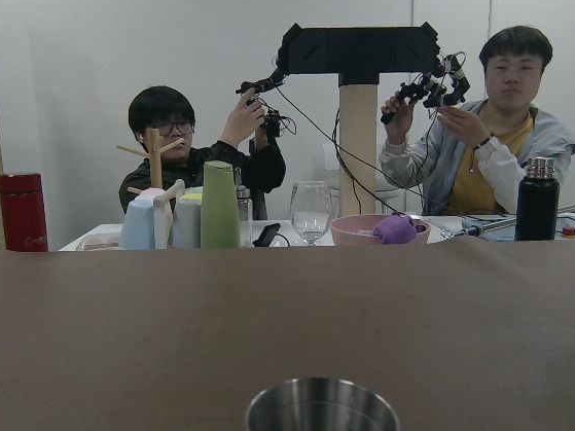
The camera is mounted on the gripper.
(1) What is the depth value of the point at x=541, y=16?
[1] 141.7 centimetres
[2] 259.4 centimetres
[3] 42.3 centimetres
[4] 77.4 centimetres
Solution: [2]
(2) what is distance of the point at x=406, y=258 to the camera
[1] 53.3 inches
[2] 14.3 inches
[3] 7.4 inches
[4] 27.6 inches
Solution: [4]
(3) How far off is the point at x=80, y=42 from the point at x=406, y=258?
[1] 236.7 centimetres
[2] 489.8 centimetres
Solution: [1]
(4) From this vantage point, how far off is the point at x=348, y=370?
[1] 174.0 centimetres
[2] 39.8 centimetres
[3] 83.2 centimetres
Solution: [2]
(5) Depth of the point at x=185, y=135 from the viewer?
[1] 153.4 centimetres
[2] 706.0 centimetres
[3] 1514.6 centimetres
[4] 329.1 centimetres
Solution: [1]
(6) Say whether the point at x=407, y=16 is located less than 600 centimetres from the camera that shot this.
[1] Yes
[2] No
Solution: [1]
